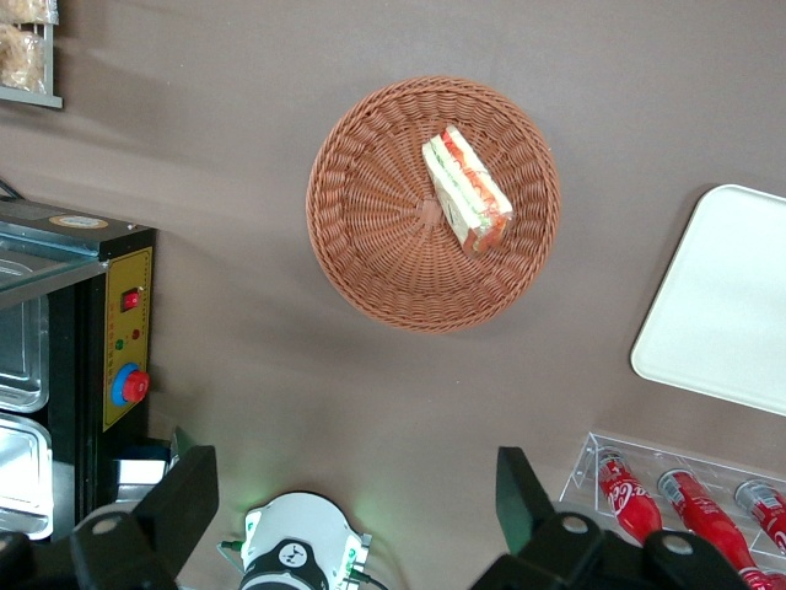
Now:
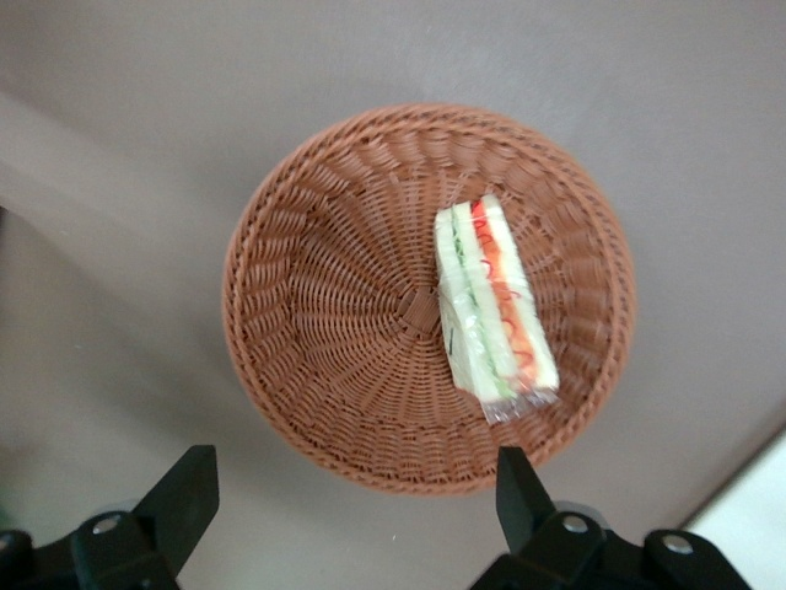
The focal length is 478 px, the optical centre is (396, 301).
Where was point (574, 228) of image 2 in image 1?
[504, 129]
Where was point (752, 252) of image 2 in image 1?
[623, 113]
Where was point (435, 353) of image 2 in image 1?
[446, 235]
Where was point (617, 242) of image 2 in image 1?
[530, 128]
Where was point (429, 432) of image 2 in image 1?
[458, 292]
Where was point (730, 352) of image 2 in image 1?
[633, 181]
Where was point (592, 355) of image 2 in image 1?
[540, 204]
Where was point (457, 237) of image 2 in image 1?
[437, 154]
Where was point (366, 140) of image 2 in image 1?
[369, 114]
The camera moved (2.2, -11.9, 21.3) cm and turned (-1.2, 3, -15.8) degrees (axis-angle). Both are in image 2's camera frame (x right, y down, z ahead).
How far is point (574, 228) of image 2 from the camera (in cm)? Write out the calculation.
In image 1: (504, 129)
Lens distortion: small
Corrected for the turn = (504, 129) rotated by (1.2, -3, 15.8) degrees = (523, 152)
Shift in y = 152 − 228 = -76 px
Pixels from centre = 152 − 301 = -149 px
Depth = (focal length × move down − pixels from centre × move ahead) ÷ shift = (478 × (-11.9) − (-149) × 21.3) ÷ (-76) = (-5688.2 − (-3173.7)) ÷ (-76) = -2514.5 ÷ (-76) = 33.1 cm
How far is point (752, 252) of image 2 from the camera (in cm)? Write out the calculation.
In image 1: (623, 113)
Lens distortion: small
Corrected for the turn = (623, 113) rotated by (1.2, -3, 15.8) degrees = (637, 171)
Shift in x = 637 − 752 = -115 px
Pixels from centre = 637 − 396 = 241 px
Depth = (focal length × move right − pixels from centre × move ahead) ÷ shift = (478 × 2.2 − 241 × 21.3) ÷ (-115) = (1051.6 − 5133.3) ÷ (-115) = -4081.7 ÷ (-115) = 35.5 cm
